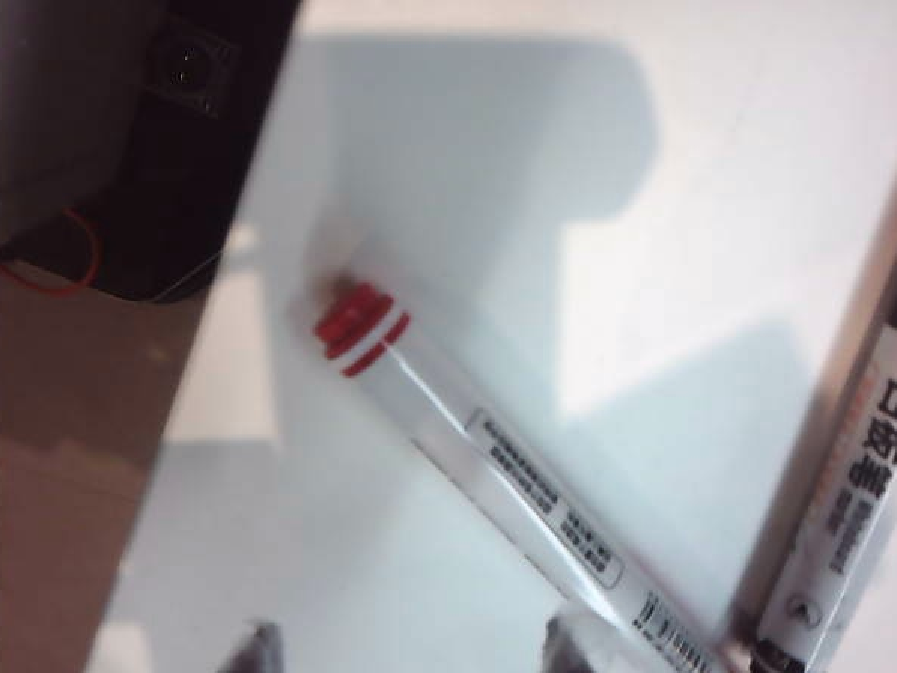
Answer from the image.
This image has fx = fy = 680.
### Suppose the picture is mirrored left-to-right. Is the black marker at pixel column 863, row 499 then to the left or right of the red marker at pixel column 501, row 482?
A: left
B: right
A

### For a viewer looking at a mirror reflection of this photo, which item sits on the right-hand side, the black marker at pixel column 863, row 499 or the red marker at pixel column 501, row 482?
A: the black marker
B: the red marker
B

